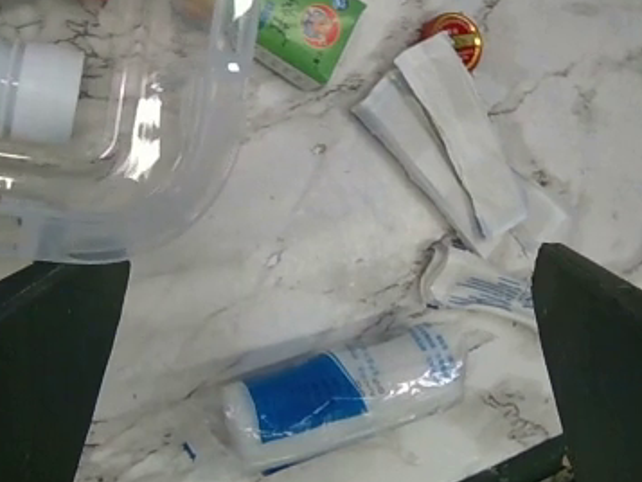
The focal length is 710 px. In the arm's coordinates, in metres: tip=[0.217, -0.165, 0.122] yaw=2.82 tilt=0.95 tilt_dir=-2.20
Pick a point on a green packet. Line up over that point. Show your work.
Green packet: at (308, 18)
Going straight down, the gripper lands at: (212, 227)
Error right in the picture ~ 0.027 m
Error up in the picture ~ 0.071 m
Picture right, in the arm's axes = (cos(yaw), sin(yaw)) = (cos(2.82), sin(2.82)) = (-0.949, 0.316)
Picture up, in the arm's axes = (-sin(yaw), cos(yaw)) = (-0.316, -0.949)
Move = error right * picture right + error up * picture up = 0.027 * (-0.949, 0.316) + 0.071 * (-0.316, -0.949) = (-0.048, -0.059) m
Goal = tip + move = (0.217, -0.165) + (-0.048, -0.059) = (0.169, -0.224) m
Length of the move = sqrt((-0.048)**2 + (-0.059)**2) = 0.076 m
Already lined up (within 0.02 m)? 0.076 >= 0.02, so no
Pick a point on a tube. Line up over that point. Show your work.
Tube: at (338, 396)
Going straight down, the gripper lands at: (212, 227)
Error right in the picture ~ 0.037 m
Error up in the picture ~ -0.056 m
Picture right, in the arm's axes = (cos(yaw), sin(yaw)) = (cos(2.82), sin(2.82)) = (-0.949, 0.316)
Picture up, in the arm's axes = (-sin(yaw), cos(yaw)) = (-0.316, -0.949)
Move = error right * picture right + error up * picture up = 0.037 * (-0.949, 0.316) + (-0.056) * (-0.316, -0.949) = (-0.017, 0.065) m
Goal = tip + move = (0.217, -0.165) + (-0.017, 0.065) = (0.200, -0.100) m
Length of the move = sqrt((-0.017)**2 + 0.065**2) = 0.067 m
Already lined up (within 0.02 m)? 0.067 >= 0.02, so no
